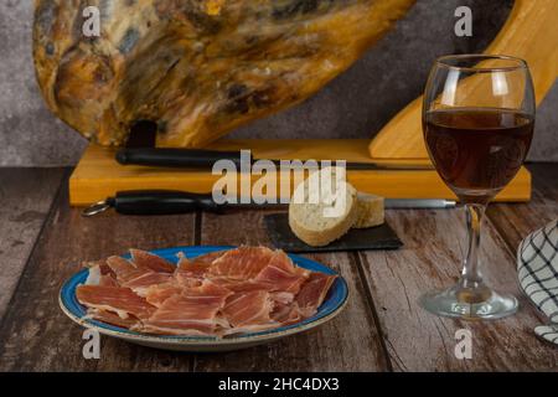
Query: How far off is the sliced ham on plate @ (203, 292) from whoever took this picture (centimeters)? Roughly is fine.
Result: About 114 cm from the camera.
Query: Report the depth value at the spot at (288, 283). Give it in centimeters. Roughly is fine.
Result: About 118 cm from the camera.
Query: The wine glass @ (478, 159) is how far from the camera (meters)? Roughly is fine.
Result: Estimated at 1.15 m.
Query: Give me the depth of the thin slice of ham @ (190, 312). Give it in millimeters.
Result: That's 1111 mm.
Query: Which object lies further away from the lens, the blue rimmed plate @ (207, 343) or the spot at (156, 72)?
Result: The spot at (156, 72) is the more distant one.
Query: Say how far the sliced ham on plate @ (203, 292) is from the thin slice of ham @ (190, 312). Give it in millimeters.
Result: Straight line: 34 mm.
